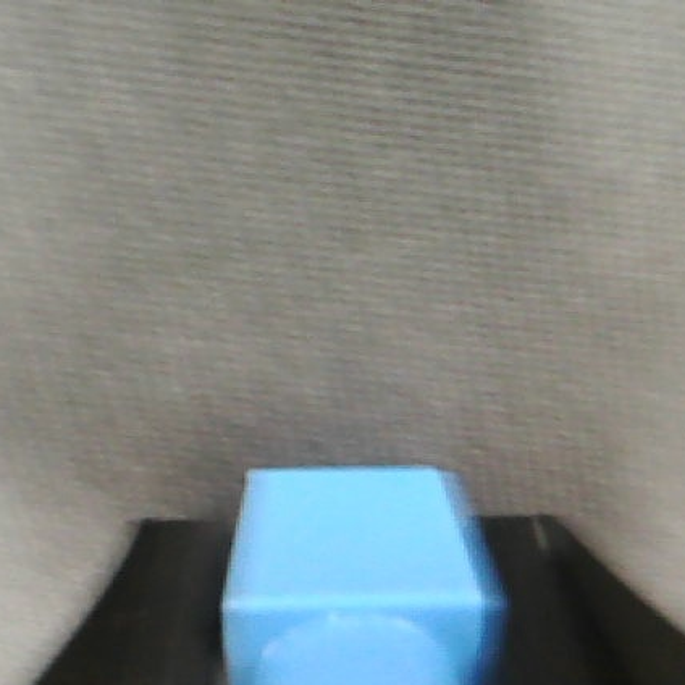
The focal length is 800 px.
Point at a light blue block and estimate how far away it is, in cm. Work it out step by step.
Position in the image: (365, 605)
Opposite edges: (223, 612), (499, 623)
Size in pixels = sqrt((499 - 223)^2 + (623 - 612)^2) = 276 px
True size: about 2.9 cm
Distance from the camera = focal length * true size / size in pixels = 800 * 2.9 / 276 = 8.4 cm
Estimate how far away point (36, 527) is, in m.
0.12
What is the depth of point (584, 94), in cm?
10.6
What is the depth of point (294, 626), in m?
0.08
